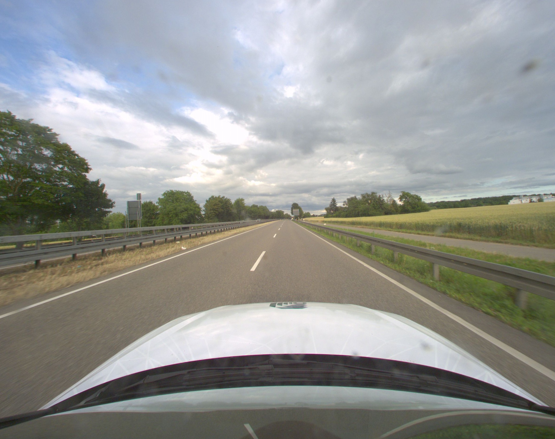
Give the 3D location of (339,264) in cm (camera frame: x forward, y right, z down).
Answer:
(728, 203, 144)

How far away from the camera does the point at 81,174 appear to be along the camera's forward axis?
22.2 metres

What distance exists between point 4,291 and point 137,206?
29137 millimetres

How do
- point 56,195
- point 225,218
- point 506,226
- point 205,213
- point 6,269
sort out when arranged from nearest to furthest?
point 6,269
point 506,226
point 56,195
point 205,213
point 225,218

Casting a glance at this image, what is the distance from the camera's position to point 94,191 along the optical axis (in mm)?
23767

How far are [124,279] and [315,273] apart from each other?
16.4 feet

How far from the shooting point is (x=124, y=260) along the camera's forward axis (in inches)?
351

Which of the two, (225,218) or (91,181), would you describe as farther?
(225,218)

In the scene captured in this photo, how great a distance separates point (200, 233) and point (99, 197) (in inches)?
417

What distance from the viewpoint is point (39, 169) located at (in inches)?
871

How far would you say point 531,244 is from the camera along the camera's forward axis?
9894 mm

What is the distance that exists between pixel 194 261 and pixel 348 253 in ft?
19.7

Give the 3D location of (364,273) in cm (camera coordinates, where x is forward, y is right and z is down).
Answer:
(601, 235, 143)

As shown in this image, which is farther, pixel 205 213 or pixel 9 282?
pixel 205 213

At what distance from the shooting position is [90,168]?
21.3 meters

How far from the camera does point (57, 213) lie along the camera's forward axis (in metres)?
22.4

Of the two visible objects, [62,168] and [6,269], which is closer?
[6,269]

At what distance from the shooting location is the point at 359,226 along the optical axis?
114 feet

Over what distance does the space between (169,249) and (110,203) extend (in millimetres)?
20576

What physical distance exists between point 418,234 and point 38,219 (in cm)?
3377

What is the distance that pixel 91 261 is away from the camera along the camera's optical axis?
9010 millimetres

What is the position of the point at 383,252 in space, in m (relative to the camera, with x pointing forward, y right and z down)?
(8.54, 4.07, 1.25)

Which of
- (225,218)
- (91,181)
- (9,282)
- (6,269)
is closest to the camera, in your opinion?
(9,282)
